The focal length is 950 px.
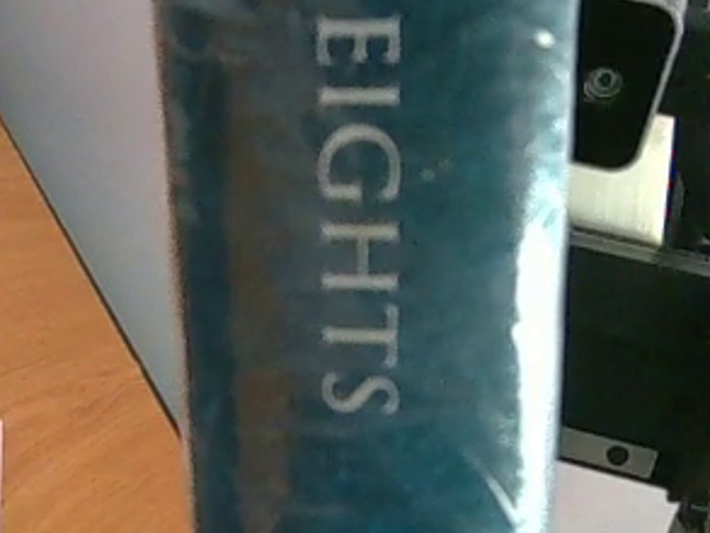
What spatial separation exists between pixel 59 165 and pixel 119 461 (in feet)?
0.931

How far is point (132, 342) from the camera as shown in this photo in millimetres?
803

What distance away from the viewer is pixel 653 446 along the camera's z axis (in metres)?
0.232

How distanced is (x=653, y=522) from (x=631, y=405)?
1.710 ft

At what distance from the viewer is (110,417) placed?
2.158 ft

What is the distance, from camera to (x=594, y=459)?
0.240 m

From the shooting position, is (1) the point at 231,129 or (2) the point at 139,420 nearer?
(1) the point at 231,129

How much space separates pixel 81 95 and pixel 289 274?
79.0 centimetres

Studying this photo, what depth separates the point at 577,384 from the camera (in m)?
0.232

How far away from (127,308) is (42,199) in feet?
0.388

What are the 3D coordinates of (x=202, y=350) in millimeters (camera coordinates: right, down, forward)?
(-8, 4, 50)

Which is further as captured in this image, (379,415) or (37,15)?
(37,15)

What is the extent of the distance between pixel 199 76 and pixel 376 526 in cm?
2.4

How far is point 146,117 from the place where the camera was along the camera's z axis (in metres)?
0.783

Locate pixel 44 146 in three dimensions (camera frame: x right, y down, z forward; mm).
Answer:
(-257, -97, 805)

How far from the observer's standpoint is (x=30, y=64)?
0.801m

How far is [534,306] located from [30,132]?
0.815m

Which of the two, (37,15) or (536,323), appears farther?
(37,15)

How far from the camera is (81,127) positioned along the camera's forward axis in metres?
0.796

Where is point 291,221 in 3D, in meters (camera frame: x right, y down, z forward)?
(-0.003, -0.002, 0.046)

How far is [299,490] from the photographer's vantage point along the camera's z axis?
0.162ft
